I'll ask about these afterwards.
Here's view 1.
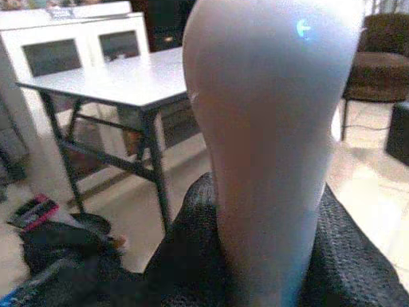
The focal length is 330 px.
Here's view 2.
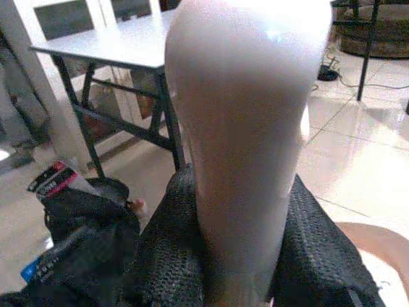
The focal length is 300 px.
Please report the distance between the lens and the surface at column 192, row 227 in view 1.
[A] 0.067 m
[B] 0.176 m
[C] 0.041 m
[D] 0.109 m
[A]
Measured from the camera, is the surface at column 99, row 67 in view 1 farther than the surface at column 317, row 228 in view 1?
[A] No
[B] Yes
[B]
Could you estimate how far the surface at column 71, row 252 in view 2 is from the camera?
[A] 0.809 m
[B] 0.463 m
[A]
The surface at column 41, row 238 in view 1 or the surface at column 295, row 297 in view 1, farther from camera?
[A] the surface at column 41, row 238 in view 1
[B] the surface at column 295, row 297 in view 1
[A]
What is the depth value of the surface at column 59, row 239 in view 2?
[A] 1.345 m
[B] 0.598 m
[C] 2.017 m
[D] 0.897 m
[D]
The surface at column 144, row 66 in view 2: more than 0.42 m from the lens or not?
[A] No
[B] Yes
[B]
